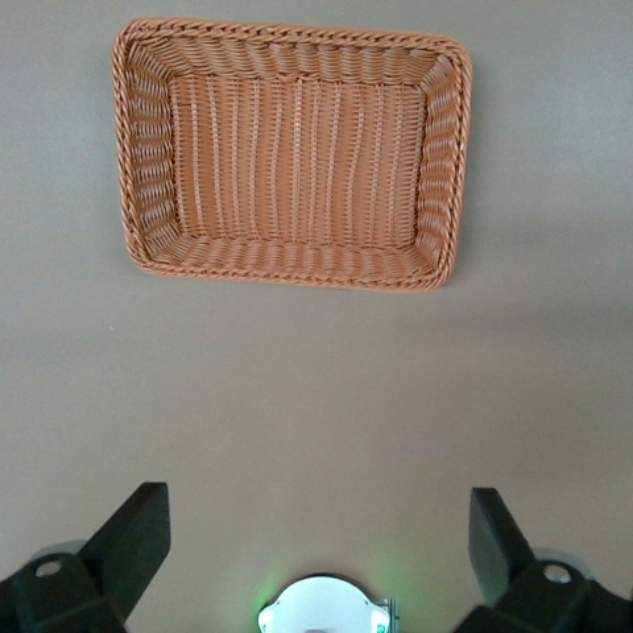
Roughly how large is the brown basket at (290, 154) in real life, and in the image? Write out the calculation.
Actual size ≈ 34.3 cm
Opposite edges: (118, 144), (463, 165)
Size in pixels = √((463 − 118)² + (165 − 144)²) = 346 px
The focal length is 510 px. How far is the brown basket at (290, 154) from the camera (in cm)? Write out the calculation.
Distance = focal length × actual size ÷ size in pixels = 510 × 34.3 ÷ 346 = 50.6 cm
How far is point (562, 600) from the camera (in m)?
0.096
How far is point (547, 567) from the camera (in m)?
0.108
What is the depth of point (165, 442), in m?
0.663
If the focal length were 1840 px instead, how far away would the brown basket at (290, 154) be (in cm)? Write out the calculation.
Distance = focal length × actual size ÷ size in pixels = 1840 × 34.3 ÷ 346 = 182.4 cm
